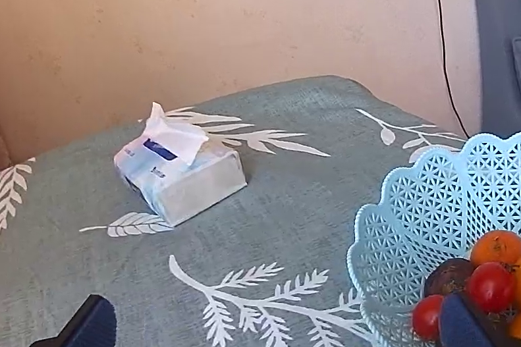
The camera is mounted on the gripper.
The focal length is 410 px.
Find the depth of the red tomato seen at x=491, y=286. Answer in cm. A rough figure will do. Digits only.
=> 19
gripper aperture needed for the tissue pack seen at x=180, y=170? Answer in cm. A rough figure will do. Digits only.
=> 9
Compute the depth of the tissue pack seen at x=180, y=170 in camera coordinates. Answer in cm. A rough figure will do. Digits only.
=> 36
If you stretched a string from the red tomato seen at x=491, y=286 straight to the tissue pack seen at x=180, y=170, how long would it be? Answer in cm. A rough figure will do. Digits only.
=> 27
